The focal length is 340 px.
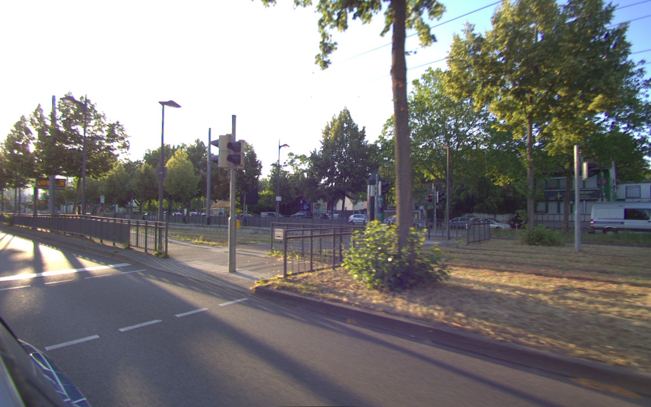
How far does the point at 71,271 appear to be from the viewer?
8265 millimetres

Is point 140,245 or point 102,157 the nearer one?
point 140,245

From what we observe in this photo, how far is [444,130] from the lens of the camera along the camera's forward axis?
2800 cm

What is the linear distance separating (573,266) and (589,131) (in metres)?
7.14

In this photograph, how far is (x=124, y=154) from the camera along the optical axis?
20322 millimetres

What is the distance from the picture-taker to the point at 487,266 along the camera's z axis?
797 cm

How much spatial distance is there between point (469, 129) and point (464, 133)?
1.82ft

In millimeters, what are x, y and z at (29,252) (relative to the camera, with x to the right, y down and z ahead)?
(-10365, 1737, 12055)

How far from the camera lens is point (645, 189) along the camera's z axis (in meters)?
56.7

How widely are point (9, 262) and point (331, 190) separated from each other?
26.6 meters

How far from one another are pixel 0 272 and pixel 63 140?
11.7 meters

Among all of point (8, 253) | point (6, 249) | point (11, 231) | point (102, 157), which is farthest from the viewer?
point (11, 231)

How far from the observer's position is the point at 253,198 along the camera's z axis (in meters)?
45.3

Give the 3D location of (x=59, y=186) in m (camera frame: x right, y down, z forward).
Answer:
(-18.64, -1.13, 24.11)

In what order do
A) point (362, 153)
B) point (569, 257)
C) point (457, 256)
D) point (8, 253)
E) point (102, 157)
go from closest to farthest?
point (457, 256), point (569, 257), point (8, 253), point (102, 157), point (362, 153)

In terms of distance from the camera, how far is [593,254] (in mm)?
11041

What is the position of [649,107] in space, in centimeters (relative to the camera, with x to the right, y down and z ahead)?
(2037, -569, 2096)

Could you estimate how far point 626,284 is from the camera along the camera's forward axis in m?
6.07

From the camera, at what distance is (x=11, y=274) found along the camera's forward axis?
782 cm

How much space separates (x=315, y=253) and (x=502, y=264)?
206 inches

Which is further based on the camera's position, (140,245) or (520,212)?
(520,212)

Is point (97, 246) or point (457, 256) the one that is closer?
point (457, 256)

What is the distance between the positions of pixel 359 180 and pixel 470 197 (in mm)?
19557
